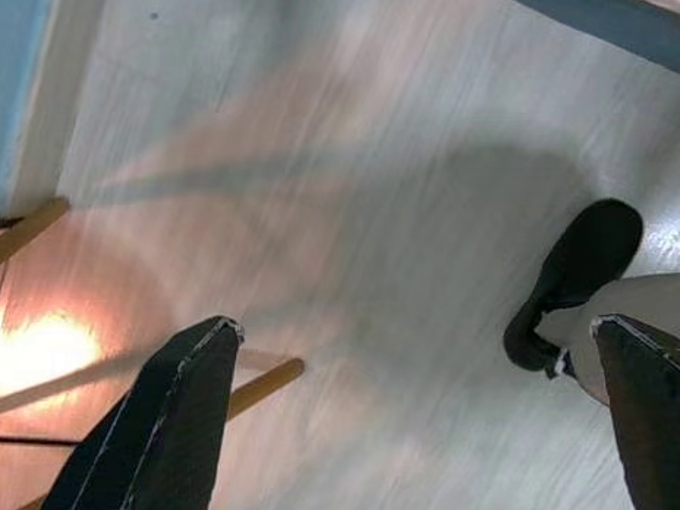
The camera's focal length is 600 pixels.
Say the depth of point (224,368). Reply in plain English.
Depth: 4.1 in.
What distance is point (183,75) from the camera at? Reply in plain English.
It's roughly 27.4 in from the lens.
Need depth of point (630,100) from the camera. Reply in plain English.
Approximately 22.8 in.
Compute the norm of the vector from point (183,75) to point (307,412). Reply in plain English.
approx 16.5 in
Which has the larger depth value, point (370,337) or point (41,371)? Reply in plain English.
Point (41,371) is deeper.
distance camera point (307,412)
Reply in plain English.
It's 28.4 in away.
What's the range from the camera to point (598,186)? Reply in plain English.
Approximately 23.7 in.
